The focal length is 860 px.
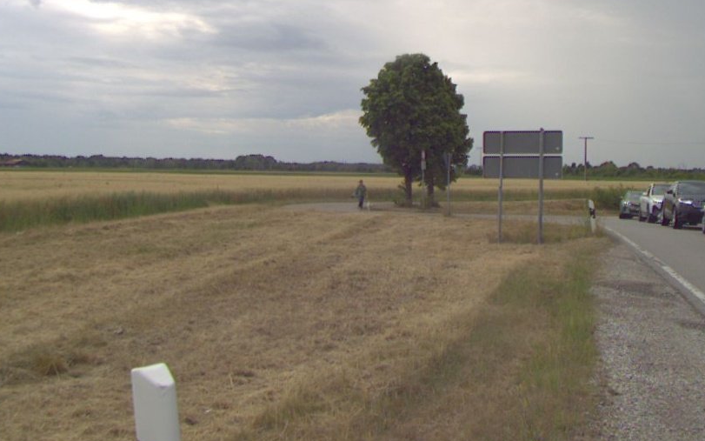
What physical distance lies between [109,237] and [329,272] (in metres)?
9.09

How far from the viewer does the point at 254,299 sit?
1140 cm

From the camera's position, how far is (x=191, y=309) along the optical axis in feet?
34.0

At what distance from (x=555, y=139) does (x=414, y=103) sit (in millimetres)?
23532

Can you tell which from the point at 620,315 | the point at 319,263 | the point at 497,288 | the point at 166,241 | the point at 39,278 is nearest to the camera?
the point at 620,315

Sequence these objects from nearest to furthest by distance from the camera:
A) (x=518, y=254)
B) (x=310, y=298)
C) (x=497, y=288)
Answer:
(x=310, y=298) → (x=497, y=288) → (x=518, y=254)

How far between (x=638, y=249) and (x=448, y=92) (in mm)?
35618

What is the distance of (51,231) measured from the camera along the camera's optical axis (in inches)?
861

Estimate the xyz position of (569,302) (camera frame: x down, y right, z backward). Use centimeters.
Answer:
(91, 255, -1030)

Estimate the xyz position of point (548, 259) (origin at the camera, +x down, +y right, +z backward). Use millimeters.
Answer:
(712, 3776, -16928)

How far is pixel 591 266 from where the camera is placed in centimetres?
1451

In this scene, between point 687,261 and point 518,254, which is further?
point 518,254

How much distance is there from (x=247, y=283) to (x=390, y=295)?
2.23 meters

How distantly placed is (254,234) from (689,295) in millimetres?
13255

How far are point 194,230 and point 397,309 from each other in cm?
1404

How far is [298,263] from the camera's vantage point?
15910 millimetres

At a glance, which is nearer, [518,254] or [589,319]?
[589,319]

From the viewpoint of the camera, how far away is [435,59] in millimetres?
47896

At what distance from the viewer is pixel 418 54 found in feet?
156

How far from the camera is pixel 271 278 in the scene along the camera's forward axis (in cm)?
1316

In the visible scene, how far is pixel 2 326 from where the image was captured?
29.8ft

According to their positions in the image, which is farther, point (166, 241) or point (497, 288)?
point (166, 241)

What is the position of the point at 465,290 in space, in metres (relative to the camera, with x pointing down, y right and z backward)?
(0.93, 1.59, -12.33)
